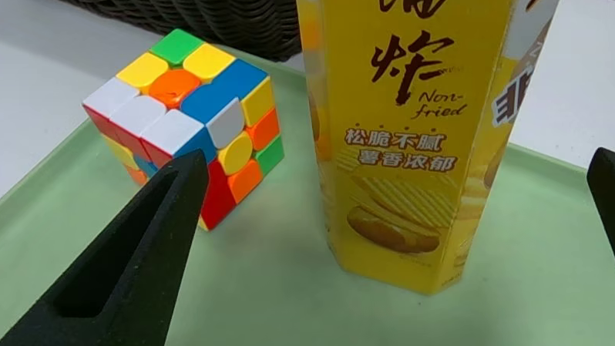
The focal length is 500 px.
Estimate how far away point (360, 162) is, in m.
0.148
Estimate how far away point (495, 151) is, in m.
0.136
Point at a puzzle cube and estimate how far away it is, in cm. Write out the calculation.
Position in the image: (186, 101)
Endpoints: (134, 61), (257, 184)
Apparent size = √((257 - 134)² + (184 - 61)²) = 174 px
Actual size ≈ 7.6 cm
Depth = focal length · actual size / apparent size = 500 · 7.6 / 174 = 21.8 cm
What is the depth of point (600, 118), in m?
0.269
